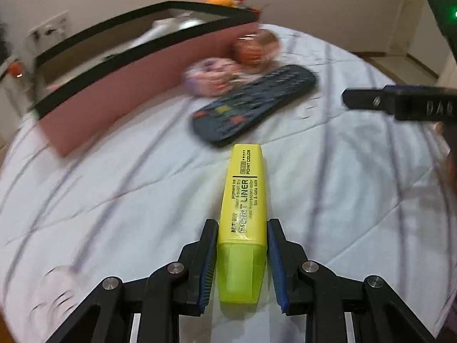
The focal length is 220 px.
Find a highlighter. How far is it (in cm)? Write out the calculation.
Pixel: (243, 217)
Edges: (218, 223), (267, 225)
Span in the image = sqrt((267 - 218)**2 + (225 - 223)**2) = 49 px
True span ~ 2.4 cm
Depth = focal length * true span / span in the image = 220 * 2.4 / 49 = 10.8 cm
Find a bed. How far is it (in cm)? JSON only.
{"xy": [138, 184], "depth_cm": 13.8}
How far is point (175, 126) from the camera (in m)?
0.174
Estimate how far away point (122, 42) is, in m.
0.302
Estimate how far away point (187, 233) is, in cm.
12.0
